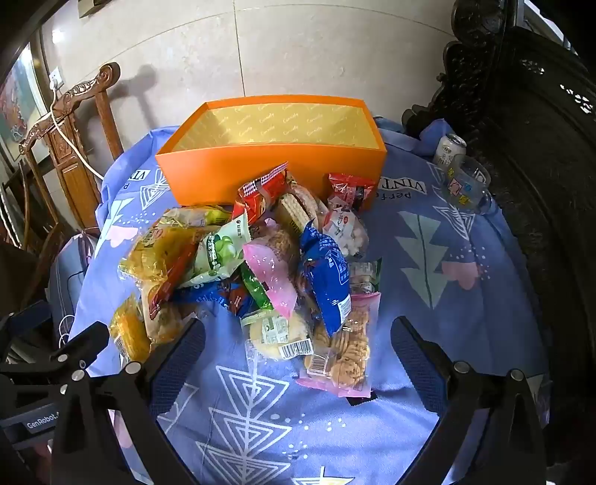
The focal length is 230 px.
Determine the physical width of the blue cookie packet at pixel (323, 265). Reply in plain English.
Maybe 3.6 centimetres.
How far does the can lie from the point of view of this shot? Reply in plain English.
Roughly 36.2 centimetres.
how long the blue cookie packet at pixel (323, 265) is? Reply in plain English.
around 9.5 centimetres
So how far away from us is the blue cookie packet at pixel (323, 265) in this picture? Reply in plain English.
The depth is 19.2 centimetres.
